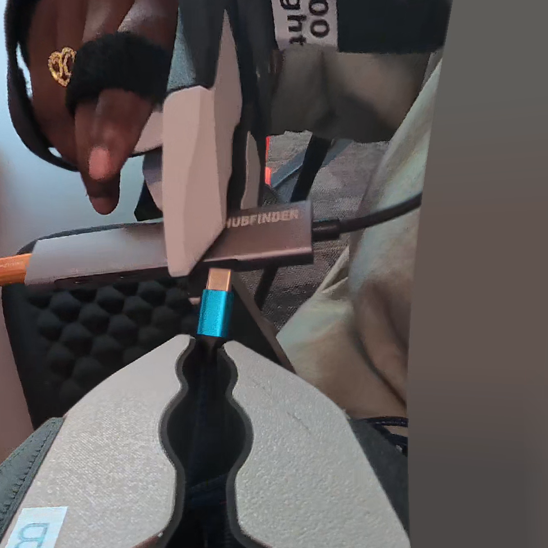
Who is nearer to the camera, the blue usb-c plug seen at column 215, row 311 or the black honeycomb mat seen at column 103, row 341?
Answer: the blue usb-c plug
In terms of depth, which comes first from the camera: the orange usb-c plug seen at column 8, row 270 or pixel column 62, row 472?
Answer: pixel column 62, row 472
quick check: pixel column 328, row 325 or the grey hub seen at column 115, row 250 closer to cam?
Answer: the grey hub seen at column 115, row 250
Not the pixel distance, the real one: how far is the grey hub seen at column 115, row 250 from the blue usb-c plug seen at column 215, row 311?
Answer: 4.7 centimetres
distance the black honeycomb mat seen at column 103, row 341 and the orange usb-c plug seen at column 8, row 270
Answer: 6.3 centimetres
dist pixel column 45, row 327 to pixel column 62, row 472?
Answer: 15.7 centimetres
